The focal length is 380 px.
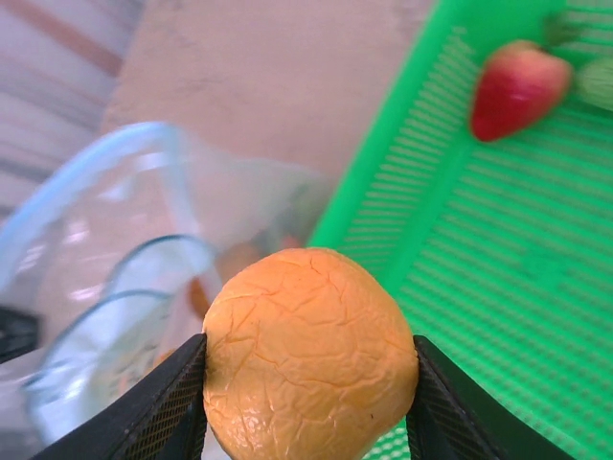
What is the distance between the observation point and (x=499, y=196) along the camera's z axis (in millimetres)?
300

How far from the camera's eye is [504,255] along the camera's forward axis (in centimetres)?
29.0

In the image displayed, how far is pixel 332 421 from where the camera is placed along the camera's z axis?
0.08 metres

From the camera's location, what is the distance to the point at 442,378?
7.6cm

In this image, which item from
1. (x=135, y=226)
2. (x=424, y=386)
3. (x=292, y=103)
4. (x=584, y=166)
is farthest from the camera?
(x=135, y=226)

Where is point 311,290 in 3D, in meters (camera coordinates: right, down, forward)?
(0.002, 0.015, 0.091)

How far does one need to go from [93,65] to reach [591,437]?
0.79 m

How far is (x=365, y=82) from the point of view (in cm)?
38.5

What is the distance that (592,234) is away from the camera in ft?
0.87

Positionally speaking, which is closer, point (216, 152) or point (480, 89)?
point (480, 89)

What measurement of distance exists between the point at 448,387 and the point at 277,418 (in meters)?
0.04

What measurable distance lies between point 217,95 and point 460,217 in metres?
0.34

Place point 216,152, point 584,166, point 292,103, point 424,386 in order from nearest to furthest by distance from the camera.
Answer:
point 424,386, point 584,166, point 292,103, point 216,152

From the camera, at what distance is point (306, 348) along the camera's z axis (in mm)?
82

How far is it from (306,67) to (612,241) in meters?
0.33

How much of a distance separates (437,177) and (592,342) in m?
0.16

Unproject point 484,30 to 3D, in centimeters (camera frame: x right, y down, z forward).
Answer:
(13.1, -14.4, 27.3)

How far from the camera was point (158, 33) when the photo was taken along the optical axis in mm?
586

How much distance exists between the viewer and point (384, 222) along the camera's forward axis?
29.4cm

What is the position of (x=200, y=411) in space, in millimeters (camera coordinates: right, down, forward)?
(-24, 43, 88)

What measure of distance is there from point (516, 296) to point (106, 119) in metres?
0.62

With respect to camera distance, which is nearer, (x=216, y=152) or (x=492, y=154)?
(x=492, y=154)

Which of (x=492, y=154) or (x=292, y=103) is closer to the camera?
(x=492, y=154)
